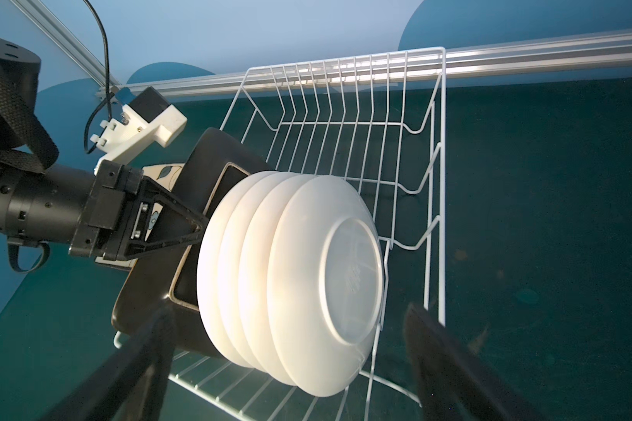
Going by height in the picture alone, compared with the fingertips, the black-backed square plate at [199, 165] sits higher.
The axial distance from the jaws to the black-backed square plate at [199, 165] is 7.2 in.
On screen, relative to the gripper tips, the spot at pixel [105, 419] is lower.
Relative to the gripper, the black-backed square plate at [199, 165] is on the left.
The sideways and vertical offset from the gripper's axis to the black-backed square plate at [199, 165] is 3.5 in to the left and 1.0 in down.
